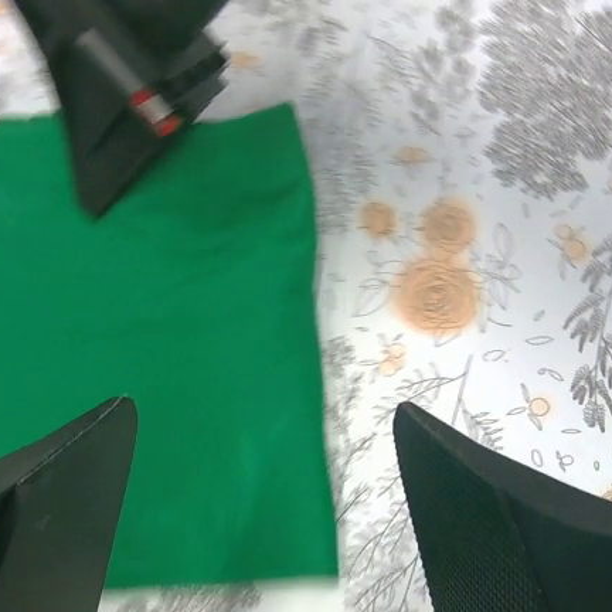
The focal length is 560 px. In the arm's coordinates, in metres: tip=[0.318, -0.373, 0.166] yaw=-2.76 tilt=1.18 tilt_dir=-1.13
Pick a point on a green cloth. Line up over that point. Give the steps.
Green cloth: at (173, 305)
Spot straight below the gripper: (295, 460)
Offset right in the picture ≈ -0.065 m
Offset up in the picture ≈ 0.081 m
Picture right, in the arm's axes = (cos(yaw), sin(yaw)) = (cos(-2.76), sin(-2.76)) = (-0.928, -0.372)
Picture up, in the arm's axes = (-sin(yaw), cos(yaw)) = (0.372, -0.928)
Move = offset right * picture right + offset up * picture up = -0.065 * (-0.928, -0.372) + 0.081 * (0.372, -0.928) = (0.090, -0.051) m
Target = tip + move = (0.318, -0.373) + (0.090, -0.051) = (0.408, -0.424) m
Length of the move = sqrt(0.090^2 + (-0.051)^2) = 0.103 m
Lined up already (within 0.02 m)? 0.103 >= 0.02, so no
